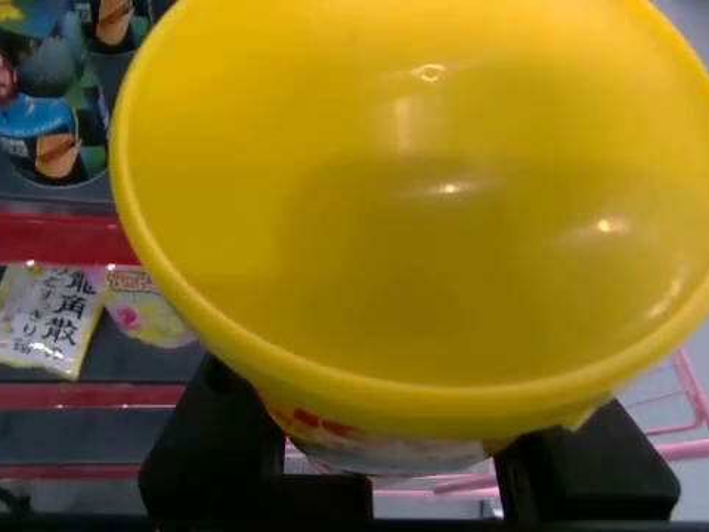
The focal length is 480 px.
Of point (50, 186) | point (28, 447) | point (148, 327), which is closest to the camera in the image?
point (50, 186)

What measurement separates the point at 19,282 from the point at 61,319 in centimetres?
8.1

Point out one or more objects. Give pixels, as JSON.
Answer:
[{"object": "yellow-lidded chip can", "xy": [429, 192]}]

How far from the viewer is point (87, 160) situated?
29.2 centimetres

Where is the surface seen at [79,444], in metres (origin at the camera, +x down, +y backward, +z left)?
(0.361, -0.968, 0.558)

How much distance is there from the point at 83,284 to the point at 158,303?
6.28 inches

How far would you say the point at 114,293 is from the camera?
60.4 centimetres

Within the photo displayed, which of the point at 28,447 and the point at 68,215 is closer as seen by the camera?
the point at 68,215

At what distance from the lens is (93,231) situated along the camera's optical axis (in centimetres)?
30.6

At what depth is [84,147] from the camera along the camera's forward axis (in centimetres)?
28.2

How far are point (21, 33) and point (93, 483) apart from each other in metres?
1.090

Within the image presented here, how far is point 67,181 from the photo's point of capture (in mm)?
294

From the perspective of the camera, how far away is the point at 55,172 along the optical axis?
0.932 feet

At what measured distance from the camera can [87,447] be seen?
970 mm

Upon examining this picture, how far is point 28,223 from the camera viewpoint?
0.974 ft

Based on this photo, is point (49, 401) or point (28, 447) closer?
point (49, 401)

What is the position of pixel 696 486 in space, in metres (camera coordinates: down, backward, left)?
(0.611, -1.379, -0.944)

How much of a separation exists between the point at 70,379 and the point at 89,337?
59 millimetres
